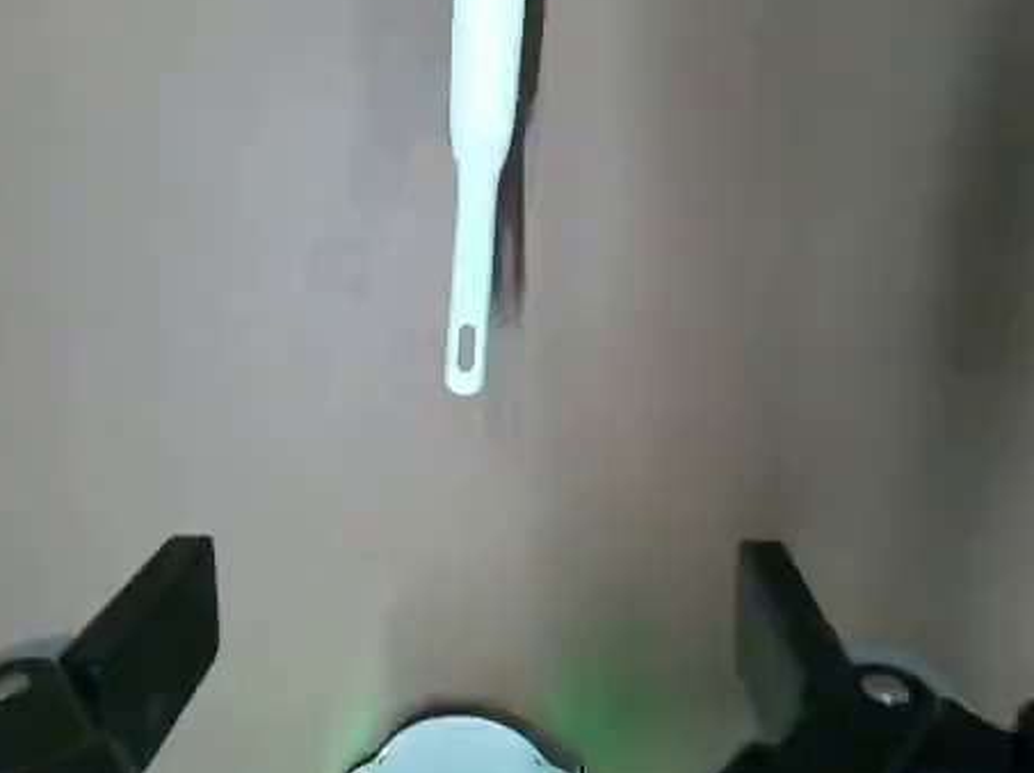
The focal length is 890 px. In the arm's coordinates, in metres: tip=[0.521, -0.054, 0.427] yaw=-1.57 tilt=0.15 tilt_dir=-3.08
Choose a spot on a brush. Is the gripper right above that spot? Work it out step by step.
Brush: pixel (478, 142)
Spot straight below the gripper: (521, 166)
Offset right in the image ≈ -0.024 m
Offset up in the image ≈ 0.022 m
Image right, in the arm's axes = (cos(yaw), sin(yaw)) = (cos(-1.57), sin(-1.57)) = (0.001, -1.000)
Image up, in the arm's axes = (-sin(yaw), cos(yaw)) = (1.000, 0.001)
Move = offset right × image right + offset up × image up = -0.024 × (0.001, -1.000) + 0.022 × (1.000, 0.001) = (0.022, 0.024) m
Goal = tip + move = (0.521, -0.054) + (0.022, 0.024) = (0.543, -0.030) m
Distance to move = √(0.022² + 0.024²) = 0.033 m
Lined up (within 0.02 m)? 0.033 ≥ 0.02, so no
